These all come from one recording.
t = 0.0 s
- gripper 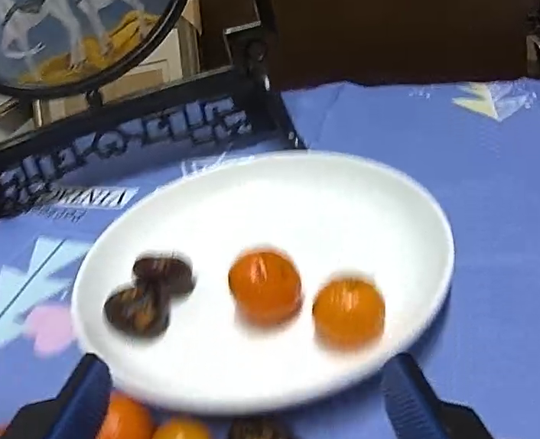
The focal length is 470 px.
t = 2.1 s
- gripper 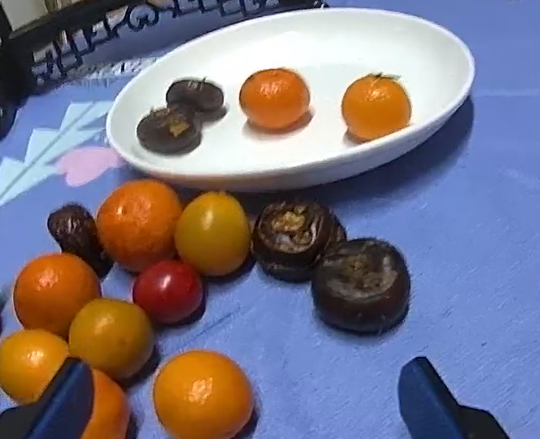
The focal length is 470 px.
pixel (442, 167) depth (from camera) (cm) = 25
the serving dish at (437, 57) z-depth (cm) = 31
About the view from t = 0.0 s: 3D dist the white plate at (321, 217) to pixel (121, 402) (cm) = 21
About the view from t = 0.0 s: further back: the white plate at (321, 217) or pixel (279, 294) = white plate at (321, 217)
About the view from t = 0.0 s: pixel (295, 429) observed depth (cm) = 23
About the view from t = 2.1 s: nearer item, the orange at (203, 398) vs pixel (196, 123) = orange at (203, 398)
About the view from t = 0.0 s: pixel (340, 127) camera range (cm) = 51
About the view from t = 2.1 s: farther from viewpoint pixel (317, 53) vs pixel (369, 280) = pixel (317, 53)
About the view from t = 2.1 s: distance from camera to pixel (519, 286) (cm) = 18
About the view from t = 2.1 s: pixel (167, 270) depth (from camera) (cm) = 20
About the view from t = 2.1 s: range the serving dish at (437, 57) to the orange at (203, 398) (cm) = 28
